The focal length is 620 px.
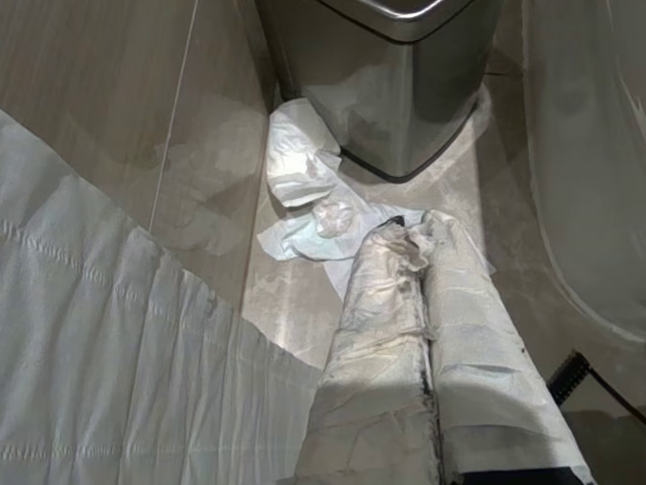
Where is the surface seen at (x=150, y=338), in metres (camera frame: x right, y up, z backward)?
(-0.069, -0.039, -0.257)

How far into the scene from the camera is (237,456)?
39.3 centimetres

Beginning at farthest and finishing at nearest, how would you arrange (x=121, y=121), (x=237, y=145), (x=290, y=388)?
(x=237, y=145) > (x=290, y=388) > (x=121, y=121)

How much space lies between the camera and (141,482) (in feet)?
0.83

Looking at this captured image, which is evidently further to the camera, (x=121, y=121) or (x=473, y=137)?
(x=473, y=137)

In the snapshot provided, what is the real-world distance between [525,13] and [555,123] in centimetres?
20.3

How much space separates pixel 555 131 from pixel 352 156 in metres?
0.25

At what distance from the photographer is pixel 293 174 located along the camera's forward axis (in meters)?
0.77

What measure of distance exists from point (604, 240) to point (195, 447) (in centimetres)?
52.0

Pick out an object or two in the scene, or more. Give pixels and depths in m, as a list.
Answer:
- waste bin [390,61]: 0.552 m

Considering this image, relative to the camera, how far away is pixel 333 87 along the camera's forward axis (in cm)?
66.7

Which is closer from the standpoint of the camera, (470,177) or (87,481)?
(87,481)

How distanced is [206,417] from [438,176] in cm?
54.7

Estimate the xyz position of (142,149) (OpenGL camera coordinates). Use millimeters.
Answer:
(-123, 65, -446)

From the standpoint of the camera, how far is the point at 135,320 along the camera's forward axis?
242 millimetres

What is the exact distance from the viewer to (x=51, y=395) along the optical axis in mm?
188

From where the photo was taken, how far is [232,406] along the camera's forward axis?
1.243ft

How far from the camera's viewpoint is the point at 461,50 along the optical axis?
59.8 cm
